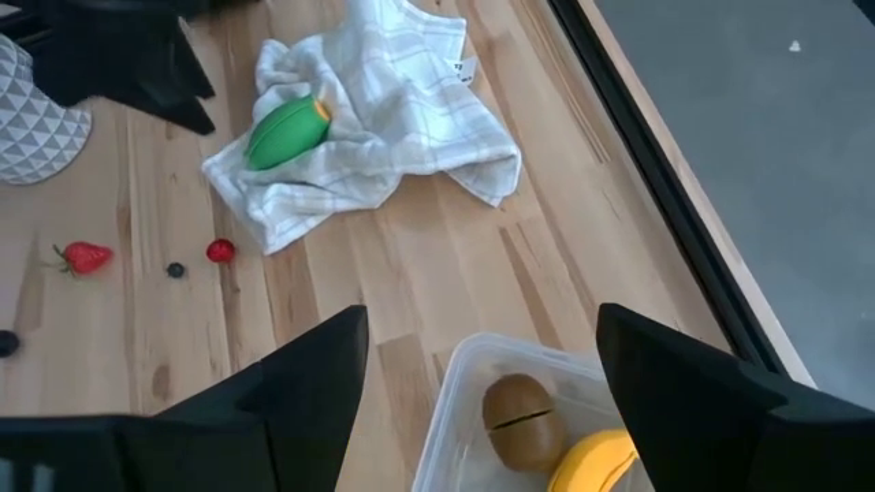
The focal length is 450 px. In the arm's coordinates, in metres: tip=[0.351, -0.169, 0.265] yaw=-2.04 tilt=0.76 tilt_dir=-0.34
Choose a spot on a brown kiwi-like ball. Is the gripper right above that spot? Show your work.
Brown kiwi-like ball: pixel (524, 425)
Where the gripper would land: (497, 393)
Gap right in the image ≈ 0.018 m
Gap up in the image ≈ -0.021 m
Image right, in the arm's axes = (cos(yaw), sin(yaw)) = (cos(-2.04), sin(-2.04)) = (-0.452, -0.892)
Image up, in the arm's axes = (-sin(yaw), cos(yaw)) = (0.892, -0.452)
Move = gap right · image right + gap up · image up = 0.018 · (-0.452, -0.892) + (-0.021) · (0.892, -0.452) = (-0.027, -0.007) m
New position = tip + move = (0.351, -0.169) + (-0.027, -0.007) = (0.324, -0.176) m
Distance to move = √((-0.027)² + (-0.007)²) = 0.028 m
Lined up (within 0.02 m)? 0.028 ≥ 0.02, so no
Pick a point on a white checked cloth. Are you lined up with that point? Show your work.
White checked cloth: pixel (414, 127)
Where the gripper would land: (497, 393)
Gap right in the image ≈ -0.061 m
Gap up in the image ≈ 0.211 m
Image right, in the arm's axes = (cos(yaw), sin(yaw)) = (cos(-2.04), sin(-2.04)) = (-0.452, -0.892)
Image up, in the arm's axes = (-sin(yaw), cos(yaw)) = (0.892, -0.452)
Move = gap right · image right + gap up · image up = -0.061 · (-0.452, -0.892) + 0.211 · (0.892, -0.452) = (0.216, -0.041) m
New position = tip + move = (0.351, -0.169) + (0.216, -0.041) = (0.567, -0.210) m
Distance to move = √(0.216² + (-0.041)²) = 0.220 m
Lined up (within 0.02 m)? 0.220 ≥ 0.02, so no
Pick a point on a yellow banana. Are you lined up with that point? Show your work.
Yellow banana: pixel (599, 458)
Where the gripper would land: (497, 393)
Gap right in the image ≈ 0.069 m
Gap up in the image ≈ -0.043 m
Image right, in the arm's axes = (cos(yaw), sin(yaw)) = (cos(-2.04), sin(-2.04)) = (-0.452, -0.892)
Image up, in the arm's axes = (-sin(yaw), cos(yaw)) = (0.892, -0.452)
Move = gap right · image right + gap up · image up = 0.069 · (-0.452, -0.892) + (-0.043) · (0.892, -0.452) = (-0.070, -0.042) m
New position = tip + move = (0.351, -0.169) + (-0.070, -0.042) = (0.281, -0.211) m
Distance to move = √((-0.070)² + (-0.042)²) = 0.082 m
Lined up (within 0.02 m)? 0.082 ≥ 0.02, so no
